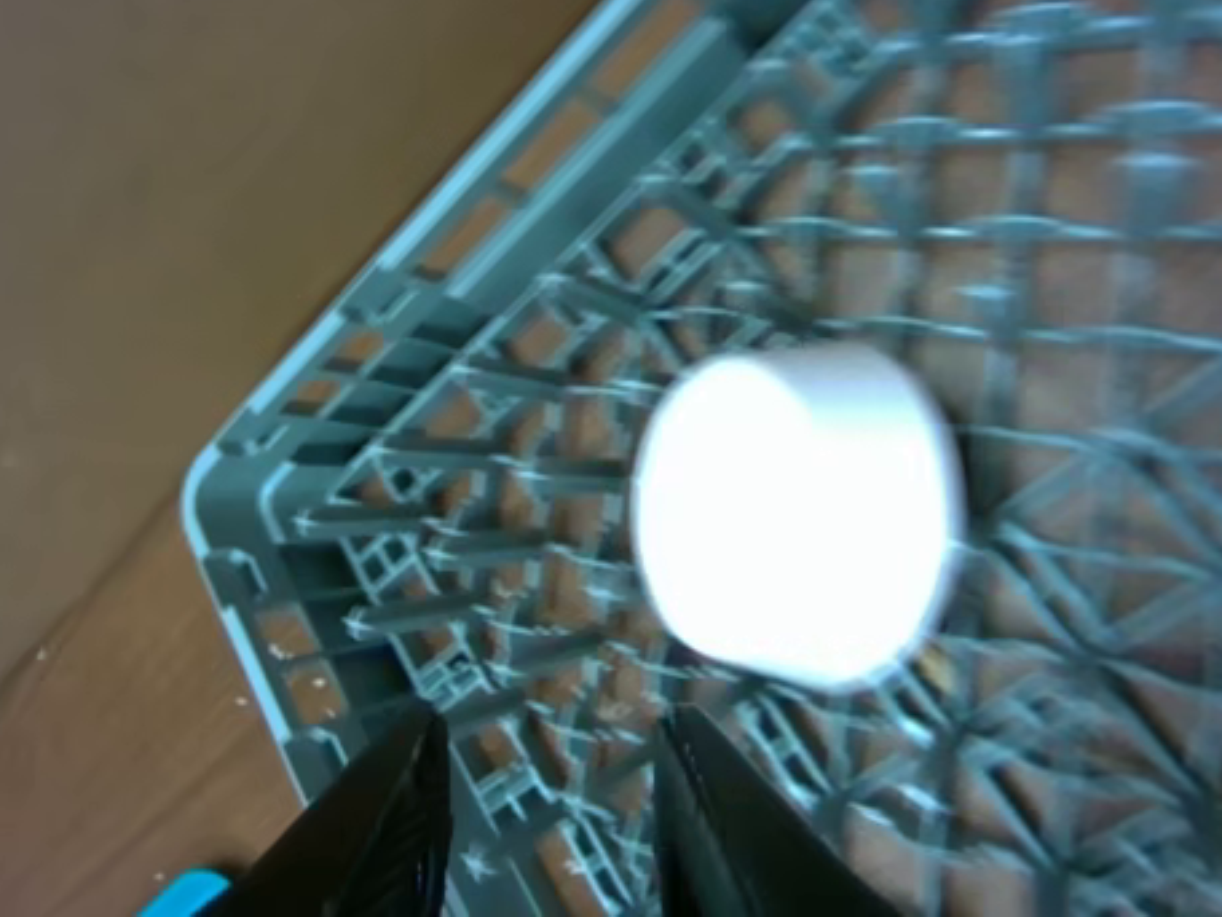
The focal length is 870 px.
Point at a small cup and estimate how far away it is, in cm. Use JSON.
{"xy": [797, 473], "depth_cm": 27.1}
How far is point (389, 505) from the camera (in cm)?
46.2
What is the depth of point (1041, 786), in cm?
30.5
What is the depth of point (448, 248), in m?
0.370
